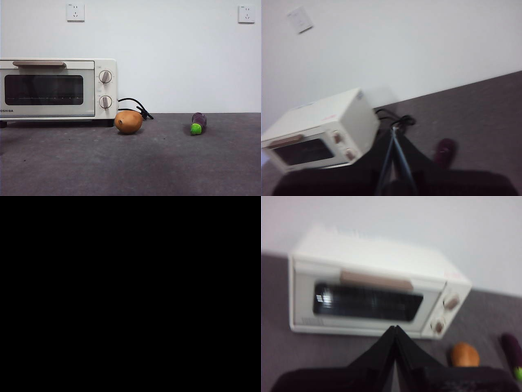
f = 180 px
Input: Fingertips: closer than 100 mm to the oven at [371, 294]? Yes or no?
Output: no
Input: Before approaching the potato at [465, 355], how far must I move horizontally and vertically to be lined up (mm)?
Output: right by 160 mm / down by 209 mm
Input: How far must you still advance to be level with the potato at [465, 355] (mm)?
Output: about 243 mm
